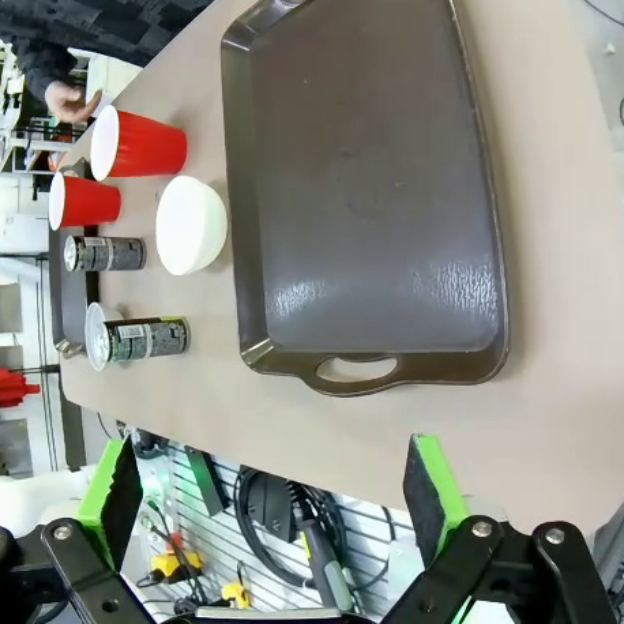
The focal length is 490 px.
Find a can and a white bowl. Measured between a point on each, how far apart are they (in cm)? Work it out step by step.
Can: pixel (87, 252), depth ~ 67.3 cm
White bowl: pixel (191, 215), depth ~ 53.0 cm
Difference in the image plane ~ 17.4 cm
Depth difference = 67.3 - 53.0 = 14.3 cm
Straight-line distance = sqrt(difference in the image plane**2 + depth difference**2) = sqrt(17.4**2 + 14.3**2) = 22.5 cm
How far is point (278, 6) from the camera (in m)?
0.447
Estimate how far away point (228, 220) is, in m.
0.548
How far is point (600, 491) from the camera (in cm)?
25.1
